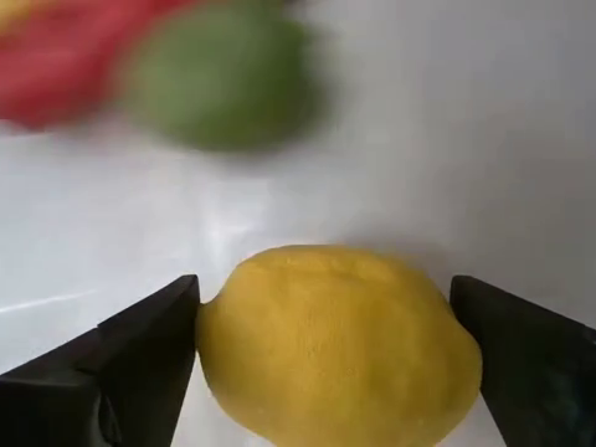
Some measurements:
front-most of point (551, 422), point (87, 150) - point (551, 422)
the lemon at (338, 342) depth value - 7.6 cm
est. distance the lemon at (338, 342) to point (411, 41) - 10.8 cm
farther one between point (152, 319) and point (534, 219) - point (534, 219)
